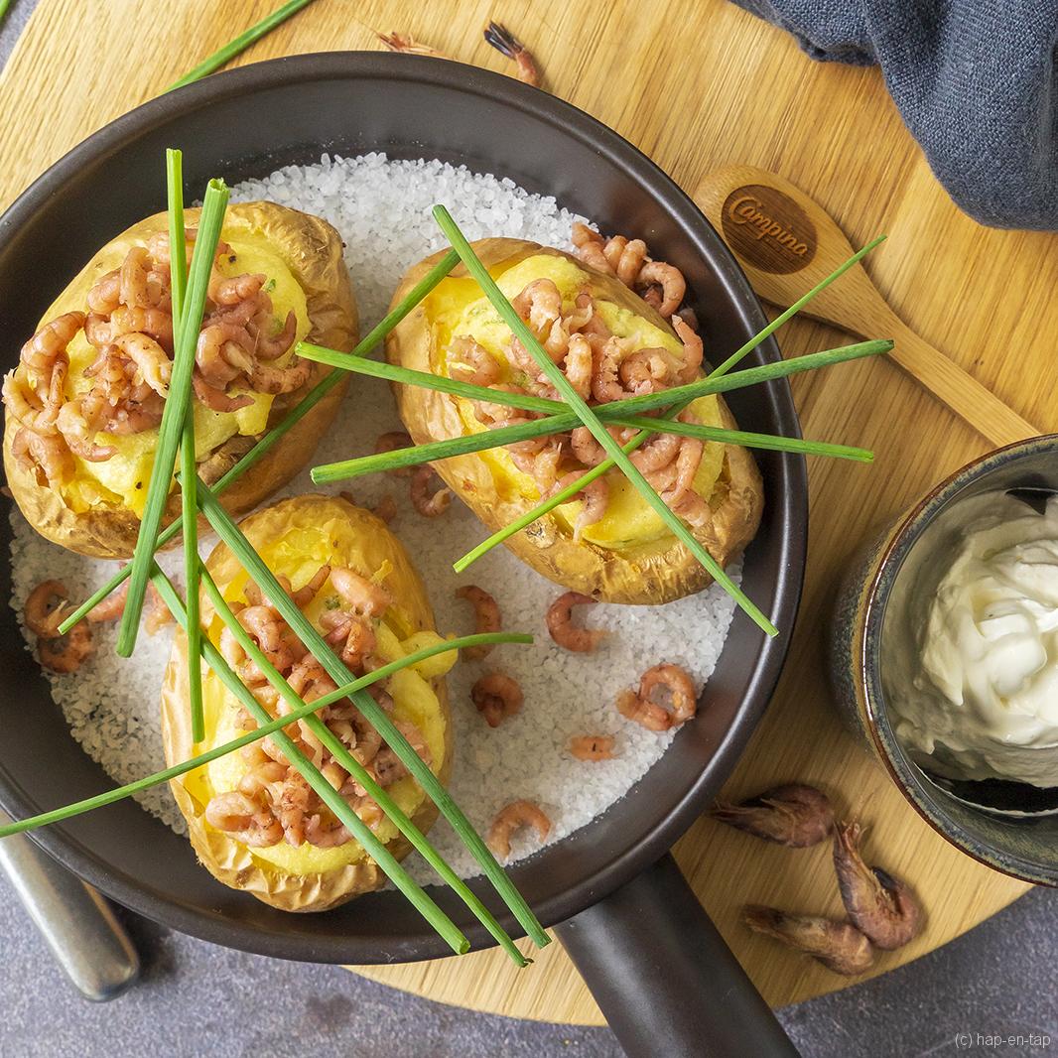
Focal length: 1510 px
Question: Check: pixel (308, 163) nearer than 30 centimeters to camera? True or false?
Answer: false

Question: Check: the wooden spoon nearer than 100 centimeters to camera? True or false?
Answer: true

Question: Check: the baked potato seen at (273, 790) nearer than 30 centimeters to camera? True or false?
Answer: false

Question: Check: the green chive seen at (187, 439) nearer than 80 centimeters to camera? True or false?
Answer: true

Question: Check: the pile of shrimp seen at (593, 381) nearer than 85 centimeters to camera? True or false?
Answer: true

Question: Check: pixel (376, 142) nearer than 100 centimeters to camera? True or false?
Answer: true

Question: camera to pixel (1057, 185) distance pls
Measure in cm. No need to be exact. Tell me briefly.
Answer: Pixel (1057, 185) has a depth from the camera of 48 centimeters.

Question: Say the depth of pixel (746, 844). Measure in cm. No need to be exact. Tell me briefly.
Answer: Looking through the camera, pixel (746, 844) is about 50 centimeters away.

